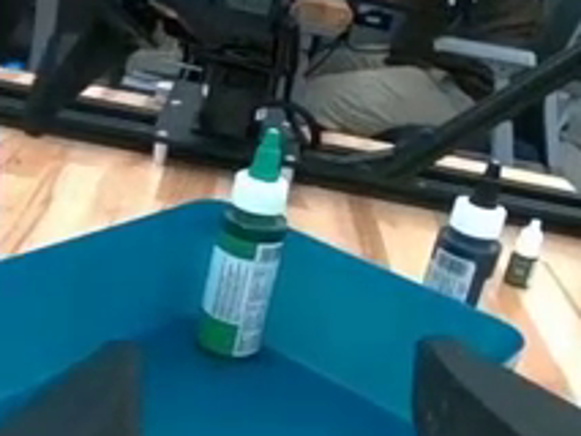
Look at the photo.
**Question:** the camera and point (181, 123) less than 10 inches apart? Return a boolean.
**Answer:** false

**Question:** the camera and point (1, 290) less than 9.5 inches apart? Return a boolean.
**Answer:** false

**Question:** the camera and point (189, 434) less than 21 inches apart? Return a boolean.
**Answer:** true

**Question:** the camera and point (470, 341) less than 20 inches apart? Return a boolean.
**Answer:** true

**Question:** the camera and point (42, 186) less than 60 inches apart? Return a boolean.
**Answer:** true

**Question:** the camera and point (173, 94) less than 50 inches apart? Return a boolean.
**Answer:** true

